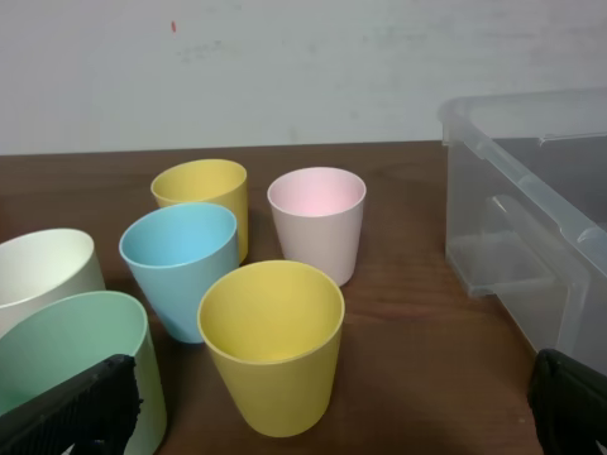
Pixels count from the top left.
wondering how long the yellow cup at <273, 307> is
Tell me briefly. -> About 9.9 cm, I think.
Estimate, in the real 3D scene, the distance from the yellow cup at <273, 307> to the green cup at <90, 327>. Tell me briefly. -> 10.5 cm or so.
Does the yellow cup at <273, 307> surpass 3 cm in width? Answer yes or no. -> Yes.
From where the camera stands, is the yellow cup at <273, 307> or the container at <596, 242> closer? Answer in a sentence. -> The container is the nearer one.
